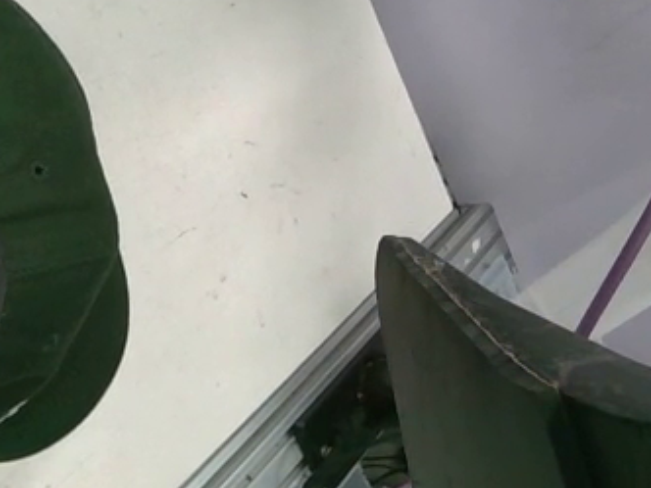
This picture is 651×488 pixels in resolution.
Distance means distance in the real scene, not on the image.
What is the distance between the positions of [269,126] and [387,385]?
0.250m

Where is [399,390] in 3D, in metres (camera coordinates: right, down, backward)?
(0.012, 0.025, -0.138)

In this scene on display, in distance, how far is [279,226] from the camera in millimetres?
676

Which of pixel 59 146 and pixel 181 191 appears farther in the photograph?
pixel 181 191

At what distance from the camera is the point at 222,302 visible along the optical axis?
62.1 cm

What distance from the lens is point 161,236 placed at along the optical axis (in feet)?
1.902

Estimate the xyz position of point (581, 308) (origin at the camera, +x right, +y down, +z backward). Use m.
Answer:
(0.179, 0.044, -0.583)

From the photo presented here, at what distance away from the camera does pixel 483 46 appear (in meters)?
0.820

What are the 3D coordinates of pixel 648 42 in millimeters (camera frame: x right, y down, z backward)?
(294, -187, -735)

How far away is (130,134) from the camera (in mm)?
563

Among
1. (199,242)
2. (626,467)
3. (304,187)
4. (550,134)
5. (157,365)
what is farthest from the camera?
(550,134)

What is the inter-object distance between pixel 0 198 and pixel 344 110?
551 millimetres

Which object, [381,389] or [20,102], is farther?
[381,389]

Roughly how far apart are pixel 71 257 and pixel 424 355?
0.174 m

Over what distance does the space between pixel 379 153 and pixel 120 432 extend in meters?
0.391

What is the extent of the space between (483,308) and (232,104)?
56.1 centimetres

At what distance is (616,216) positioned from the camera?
0.847m

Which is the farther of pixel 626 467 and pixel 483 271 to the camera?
pixel 483 271

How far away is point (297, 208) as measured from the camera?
2.282ft

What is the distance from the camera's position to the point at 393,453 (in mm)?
741

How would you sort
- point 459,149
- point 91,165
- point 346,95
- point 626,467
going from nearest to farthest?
point 626,467 → point 91,165 → point 346,95 → point 459,149

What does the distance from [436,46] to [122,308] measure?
565 millimetres

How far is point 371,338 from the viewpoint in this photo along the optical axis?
738 millimetres
